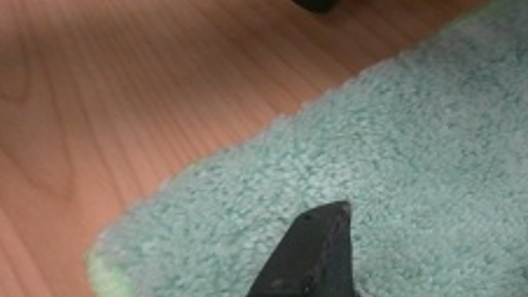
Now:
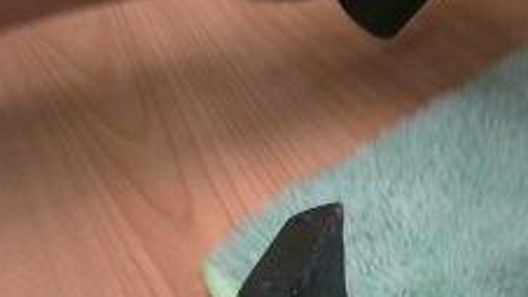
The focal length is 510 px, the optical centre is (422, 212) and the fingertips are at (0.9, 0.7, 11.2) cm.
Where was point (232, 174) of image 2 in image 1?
[128, 147]
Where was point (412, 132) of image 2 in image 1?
[337, 103]
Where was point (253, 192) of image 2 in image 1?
[151, 169]
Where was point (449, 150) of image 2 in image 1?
[380, 124]
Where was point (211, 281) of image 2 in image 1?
[94, 272]
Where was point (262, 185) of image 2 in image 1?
[163, 161]
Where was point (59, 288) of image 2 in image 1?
out of view
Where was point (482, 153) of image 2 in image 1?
[418, 126]
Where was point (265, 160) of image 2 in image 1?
[168, 132]
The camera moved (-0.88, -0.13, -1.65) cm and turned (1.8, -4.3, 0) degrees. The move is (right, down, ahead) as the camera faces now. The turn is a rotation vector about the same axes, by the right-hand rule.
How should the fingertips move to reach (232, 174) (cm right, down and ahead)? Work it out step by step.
In image 1: (128, 147)
Lens distortion: small
With the camera's turn undone = (128, 147) rotated by (-1.8, 4.3, 0) degrees = (178, 165)
Disparity in x = 178 - 232 = -54 px
Pixels from centre = 178 - 422 = -244 px
Depth = (focal length * move right - pixels from centre * move ahead) / disparity = (510 * (-0.88) - (-244) * (-1.65)) / (-54) = (-448.8 - 402.6) / (-54) = -851.4 / (-54) = 15.8 cm
Right of the camera = (x - centre x) * depth / focal length = (232 - 422) * 15.8 / 510 = -5.9 cm
Down from the camera = (y - centre y) * depth / focal length = (174 - 212) * 15.8 / 510 = -1.2 cm
Offset = (right, down, depth) - fingertips = (-5.9, -1.2, 15.8) - (0.9, 0.7, 11.2) = (-6.8, -1.9, 4.6) cm
Between the fingers? no
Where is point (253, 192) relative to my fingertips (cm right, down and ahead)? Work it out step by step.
In image 1: (151, 169)
Lens distortion: small
With the camera's turn undone = (151, 169) rotated by (-1.8, 4.3, 0) degrees = (199, 186)
Disparity in x = 199 - 253 = -54 px
Pixels from centre = 199 - 422 = -223 px
Depth = (focal length * move right - pixels from centre * move ahead) / disparity = (510 * (-0.88) - (-223) * (-1.65)) / (-54) = (-448.8 - 367.95) / (-54) = -816.75 / (-54) = 15.1 cm
Right of the camera = (x - centre x) * depth / focal length = (253 - 422) * 15.1 / 510 = -5.0 cm
Down from the camera = (y - centre y) * depth / focal length = (192 - 212) * 15.1 / 510 = -0.6 cm
Offset = (right, down, depth) - fingertips = (-5.0, -0.6, 15.1) - (0.9, 0.7, 11.2) = (-5.9, -1.3, 3.9) cm
Between the fingers? no
